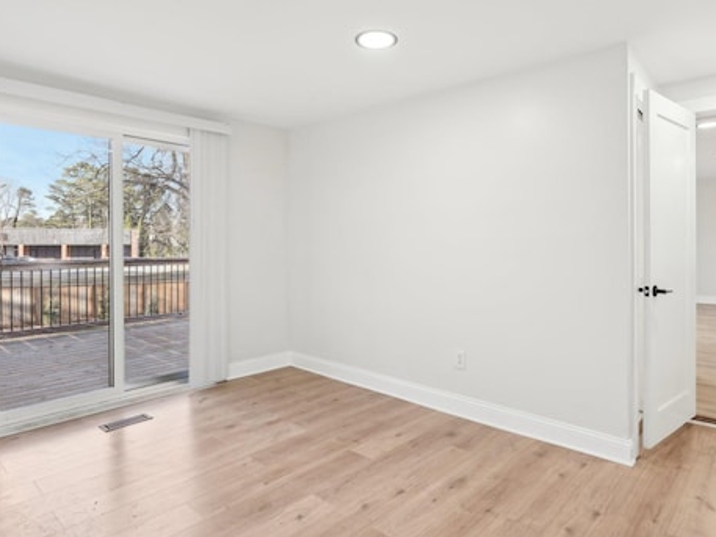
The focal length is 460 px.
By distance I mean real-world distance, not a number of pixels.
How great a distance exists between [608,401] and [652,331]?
512 millimetres

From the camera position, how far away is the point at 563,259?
9.18 ft

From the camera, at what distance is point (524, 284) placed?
300 cm

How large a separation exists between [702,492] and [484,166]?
2.23 meters

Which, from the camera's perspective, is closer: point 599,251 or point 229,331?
point 599,251

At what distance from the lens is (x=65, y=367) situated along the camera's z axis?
428 cm

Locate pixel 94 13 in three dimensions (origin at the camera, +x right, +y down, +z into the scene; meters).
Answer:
(-1.30, -1.28, 2.36)

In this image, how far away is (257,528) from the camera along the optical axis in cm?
215

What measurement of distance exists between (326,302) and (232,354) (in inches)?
38.5

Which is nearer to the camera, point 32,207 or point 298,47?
point 298,47

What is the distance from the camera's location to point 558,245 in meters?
2.81

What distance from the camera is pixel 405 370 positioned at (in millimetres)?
3828

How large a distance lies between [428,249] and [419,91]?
4.01 feet

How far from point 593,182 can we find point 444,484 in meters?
1.92

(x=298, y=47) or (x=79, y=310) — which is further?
(x=79, y=310)

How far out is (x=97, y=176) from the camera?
370cm

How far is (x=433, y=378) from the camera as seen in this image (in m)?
3.61

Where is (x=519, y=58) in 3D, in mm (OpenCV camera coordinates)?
(1012, -1310, 2748)

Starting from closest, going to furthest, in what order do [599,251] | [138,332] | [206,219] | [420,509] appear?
[420,509] → [599,251] → [206,219] → [138,332]

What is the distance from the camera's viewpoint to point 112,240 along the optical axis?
374cm

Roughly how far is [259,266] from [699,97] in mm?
3869

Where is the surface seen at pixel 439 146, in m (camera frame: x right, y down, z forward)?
(0.63, -0.94, 3.44)

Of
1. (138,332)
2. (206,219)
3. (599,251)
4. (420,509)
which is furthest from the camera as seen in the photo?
(138,332)
